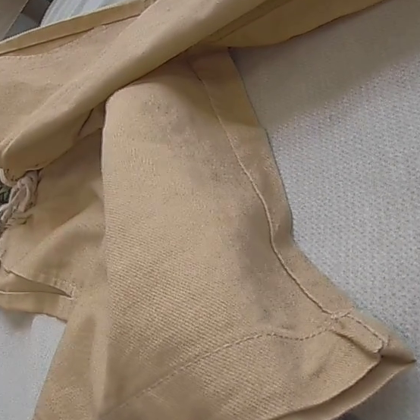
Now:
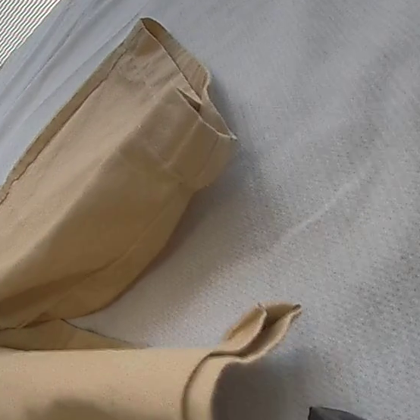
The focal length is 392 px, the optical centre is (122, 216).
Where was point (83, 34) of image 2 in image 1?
out of view
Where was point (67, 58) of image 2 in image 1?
out of view
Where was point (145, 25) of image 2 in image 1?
out of view
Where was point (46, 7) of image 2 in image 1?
out of view
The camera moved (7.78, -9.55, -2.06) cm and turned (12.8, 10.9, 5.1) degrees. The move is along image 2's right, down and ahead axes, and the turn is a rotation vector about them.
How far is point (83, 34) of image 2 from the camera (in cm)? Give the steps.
Match in image 1: out of view, so can't triangulate
Depth ≈ 51.2 cm
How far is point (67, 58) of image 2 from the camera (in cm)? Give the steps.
Match in image 1: out of view, so can't triangulate
Depth ≈ 49.9 cm
